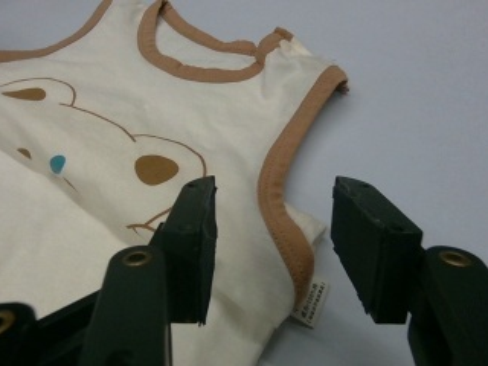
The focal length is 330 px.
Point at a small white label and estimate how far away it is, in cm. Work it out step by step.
Position in the image: (307, 313)
Edges: (302, 322), (322, 281)
Size in the image = sqrt((322 - 302)^2 + (322 - 281)^2) = 46 px
True size ≈ 1.8 cm
Depth = focal length * true size / size in the image = 330 * 1.8 / 46 = 12.9 cm
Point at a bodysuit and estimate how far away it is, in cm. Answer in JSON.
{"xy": [138, 109], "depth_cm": 20.5}
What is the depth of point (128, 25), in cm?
26.3
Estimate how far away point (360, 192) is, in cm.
8.9
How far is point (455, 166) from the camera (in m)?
0.164
